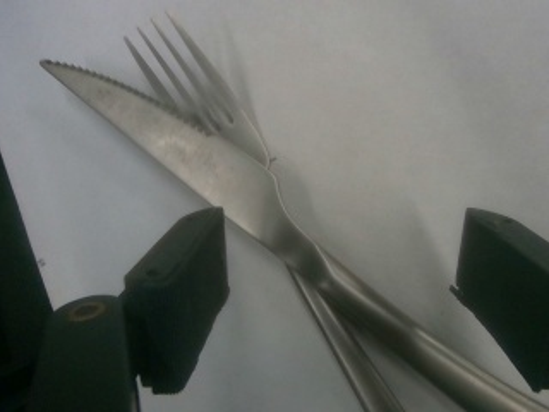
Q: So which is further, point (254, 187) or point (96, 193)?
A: point (96, 193)
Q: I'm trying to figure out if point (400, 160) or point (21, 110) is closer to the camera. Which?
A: point (400, 160)
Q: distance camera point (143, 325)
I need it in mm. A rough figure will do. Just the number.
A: 68
